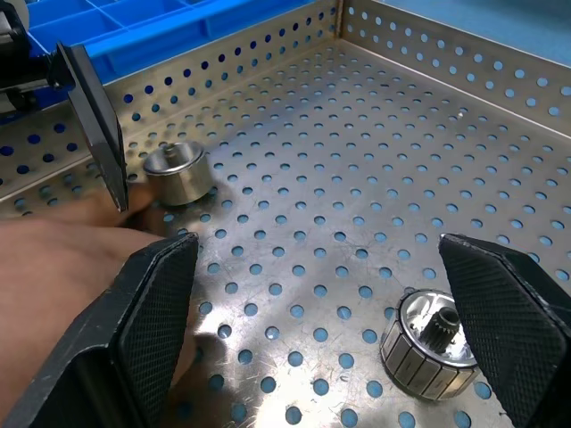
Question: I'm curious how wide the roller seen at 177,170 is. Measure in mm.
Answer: ~34 mm

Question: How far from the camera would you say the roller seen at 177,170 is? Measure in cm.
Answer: ~18.6 cm

